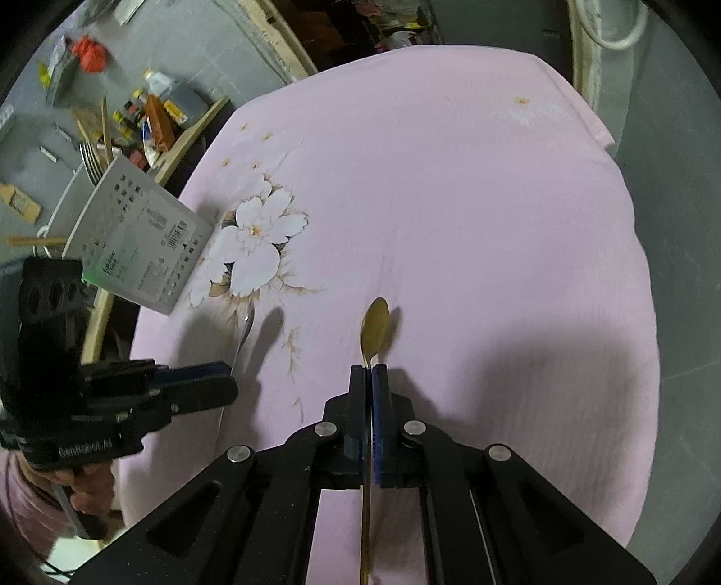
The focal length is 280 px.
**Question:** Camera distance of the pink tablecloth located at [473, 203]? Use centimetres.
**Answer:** around 14.6 cm

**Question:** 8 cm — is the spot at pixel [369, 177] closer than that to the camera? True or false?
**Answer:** false

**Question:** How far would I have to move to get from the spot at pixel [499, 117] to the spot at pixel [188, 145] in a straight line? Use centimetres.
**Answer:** around 67.7 cm

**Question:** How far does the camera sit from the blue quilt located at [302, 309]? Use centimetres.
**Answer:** not visible

